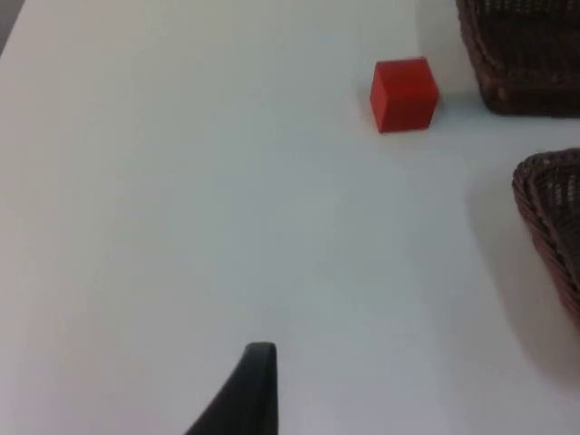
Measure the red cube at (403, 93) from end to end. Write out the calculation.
Actual size ≈ 6.5 cm
Endpoints: (401, 60), (407, 130)
Size in pixels = √((407 − 401)² + (130 − 60)²) = 70 px
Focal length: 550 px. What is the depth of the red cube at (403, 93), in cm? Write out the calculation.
Depth = focal length × actual size / size in pixels = 550 × 6.5 / 70 = 51.1 cm
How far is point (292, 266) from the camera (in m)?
0.460
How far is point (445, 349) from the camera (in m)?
0.423
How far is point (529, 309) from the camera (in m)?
0.442
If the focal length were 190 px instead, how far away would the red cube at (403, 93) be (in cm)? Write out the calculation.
Depth = focal length × actual size / size in pixels = 190 × 6.5 / 70 = 17.6 cm
